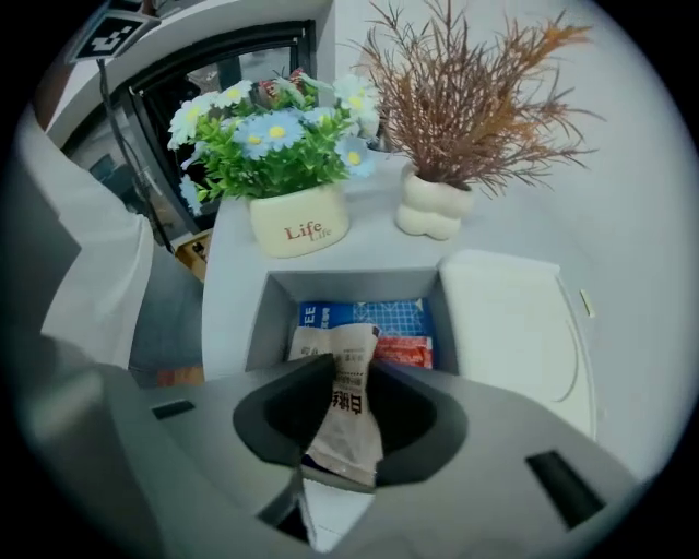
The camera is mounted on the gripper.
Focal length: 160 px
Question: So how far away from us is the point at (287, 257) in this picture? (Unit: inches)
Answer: 7 in

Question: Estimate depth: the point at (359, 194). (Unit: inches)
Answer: 11 in

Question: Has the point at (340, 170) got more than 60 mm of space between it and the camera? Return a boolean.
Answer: true

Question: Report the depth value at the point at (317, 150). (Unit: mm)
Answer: 103 mm

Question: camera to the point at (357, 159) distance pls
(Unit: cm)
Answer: 11 cm

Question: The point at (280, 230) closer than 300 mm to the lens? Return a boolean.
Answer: true

